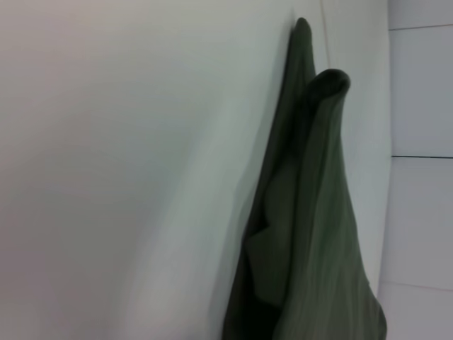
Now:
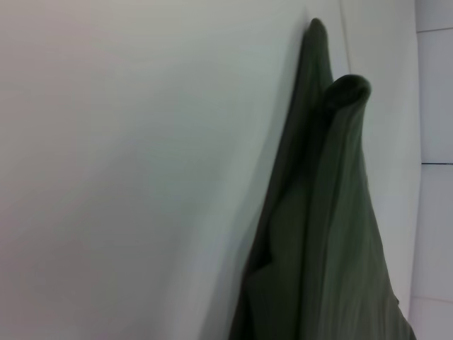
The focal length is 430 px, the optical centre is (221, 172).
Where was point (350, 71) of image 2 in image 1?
[329, 65]
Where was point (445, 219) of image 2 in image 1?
[413, 208]
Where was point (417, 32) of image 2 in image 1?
[390, 30]
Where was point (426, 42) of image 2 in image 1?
[398, 40]
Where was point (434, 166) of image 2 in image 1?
[403, 159]
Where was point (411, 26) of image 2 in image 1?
[384, 24]
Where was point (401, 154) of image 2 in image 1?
[373, 146]
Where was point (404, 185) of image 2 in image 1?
[375, 175]
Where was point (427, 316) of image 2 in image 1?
[395, 299]
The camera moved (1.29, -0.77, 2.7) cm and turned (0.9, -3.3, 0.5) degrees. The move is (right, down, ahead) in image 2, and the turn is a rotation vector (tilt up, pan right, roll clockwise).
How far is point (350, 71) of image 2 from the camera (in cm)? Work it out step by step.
In image 1: (329, 65)
Lens distortion: small
With the camera's turn undone = (329, 65) rotated by (-0.9, 3.3, -0.5) degrees = (354, 69)
Parallax in x = 354 − 350 = 4 px, too small to triangulate
Depth by eye ≈ 36.6 cm
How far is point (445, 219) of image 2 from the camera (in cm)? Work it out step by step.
In image 1: (413, 208)
Lens distortion: small
With the camera's turn undone = (413, 208) rotated by (-0.9, 3.3, -0.5) degrees = (444, 214)
Parallax in y = 214 − 219 = -5 px, too small to triangulate
Depth by eye ≈ 103.6 cm
